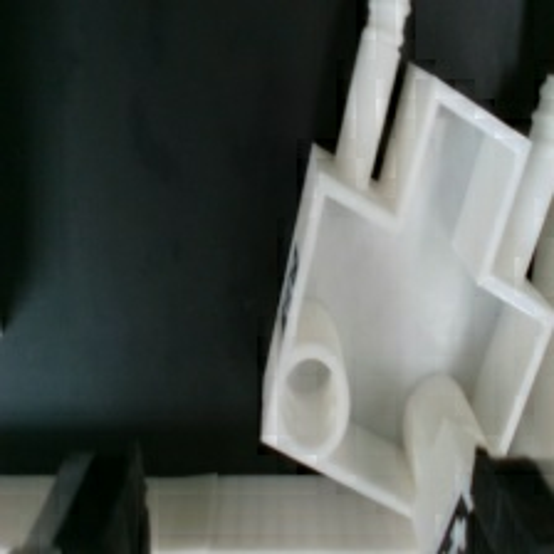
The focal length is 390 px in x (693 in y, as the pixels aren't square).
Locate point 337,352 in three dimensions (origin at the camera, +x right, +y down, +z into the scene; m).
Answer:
(0.024, 0.019, 0.166)

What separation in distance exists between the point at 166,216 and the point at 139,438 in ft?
0.230

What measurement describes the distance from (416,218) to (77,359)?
0.545ft

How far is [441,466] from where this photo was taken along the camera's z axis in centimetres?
15.9

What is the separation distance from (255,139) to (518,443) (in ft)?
0.500

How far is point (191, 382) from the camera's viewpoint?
19.5cm

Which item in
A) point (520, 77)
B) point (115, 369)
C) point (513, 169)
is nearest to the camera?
point (513, 169)

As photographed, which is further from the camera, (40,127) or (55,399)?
(55,399)

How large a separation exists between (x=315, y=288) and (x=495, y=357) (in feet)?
0.279

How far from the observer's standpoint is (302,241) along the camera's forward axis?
154mm

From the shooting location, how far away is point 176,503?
7.64 inches

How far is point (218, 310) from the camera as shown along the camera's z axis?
18.7 centimetres

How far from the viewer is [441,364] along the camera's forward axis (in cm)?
19.1

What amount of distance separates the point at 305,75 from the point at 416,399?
10.1cm

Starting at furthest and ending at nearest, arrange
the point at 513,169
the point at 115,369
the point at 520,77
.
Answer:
the point at 115,369 → the point at 520,77 → the point at 513,169

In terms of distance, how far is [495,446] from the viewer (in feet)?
0.556

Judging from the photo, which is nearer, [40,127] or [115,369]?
[40,127]

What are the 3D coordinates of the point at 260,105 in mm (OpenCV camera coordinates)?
(-9, -40, 167)

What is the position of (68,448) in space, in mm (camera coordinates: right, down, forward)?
(-110, 51, 203)

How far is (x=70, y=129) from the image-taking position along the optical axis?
0.170 m

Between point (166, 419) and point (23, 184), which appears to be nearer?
point (23, 184)

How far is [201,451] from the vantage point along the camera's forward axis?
20.3cm

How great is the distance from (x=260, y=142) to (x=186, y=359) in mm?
71
